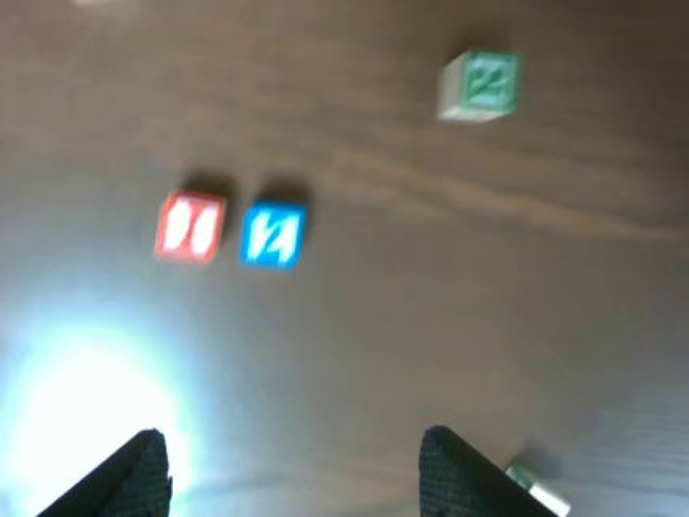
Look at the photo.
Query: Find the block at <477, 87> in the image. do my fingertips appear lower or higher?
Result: lower
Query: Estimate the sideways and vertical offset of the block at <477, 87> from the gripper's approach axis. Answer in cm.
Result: 10.0 centimetres right and 5.3 centimetres up
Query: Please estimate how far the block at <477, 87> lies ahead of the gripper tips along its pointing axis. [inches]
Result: 8.6 inches
